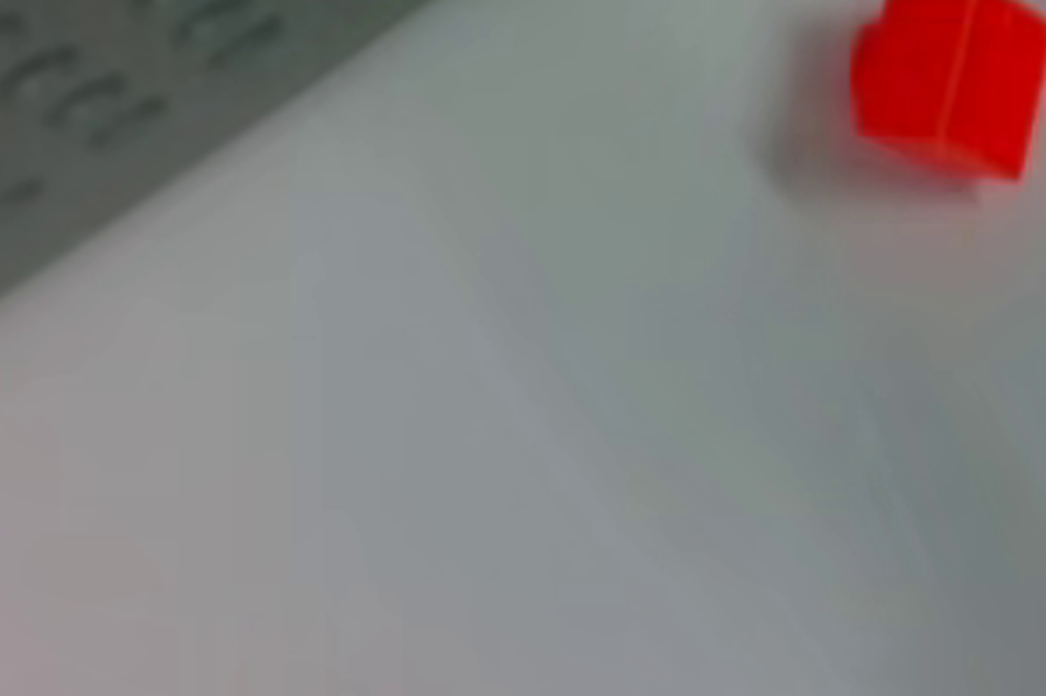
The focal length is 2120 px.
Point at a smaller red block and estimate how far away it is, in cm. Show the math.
Location: (946, 78)
Endpoints: (854, 50), (1039, 90)
Size in pixels = √((1039 - 854)² + (90 - 50)²) = 189 px
Physical size ≈ 1.8 cm
Depth = focal length × physical size / size in pixels = 2120 × 1.8 / 189 = 20.2 cm
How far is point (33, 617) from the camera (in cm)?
19.0
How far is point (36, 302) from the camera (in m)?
0.194
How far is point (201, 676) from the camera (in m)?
0.190
